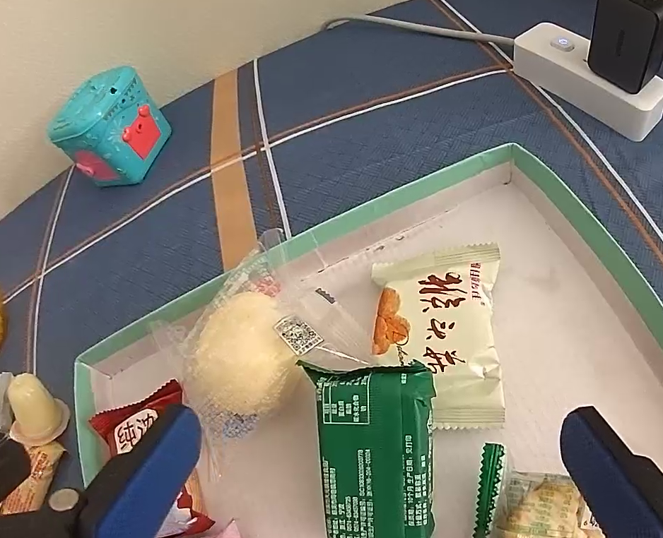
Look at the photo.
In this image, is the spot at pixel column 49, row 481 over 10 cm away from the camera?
Yes.

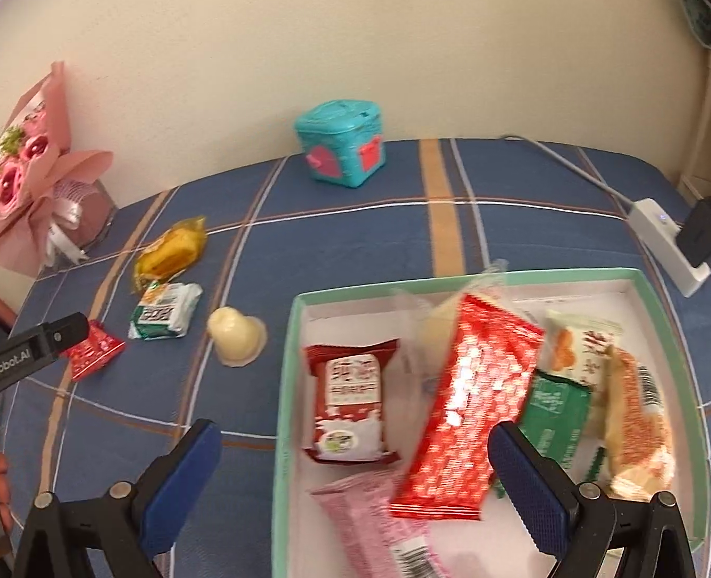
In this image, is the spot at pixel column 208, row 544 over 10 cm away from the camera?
Yes.

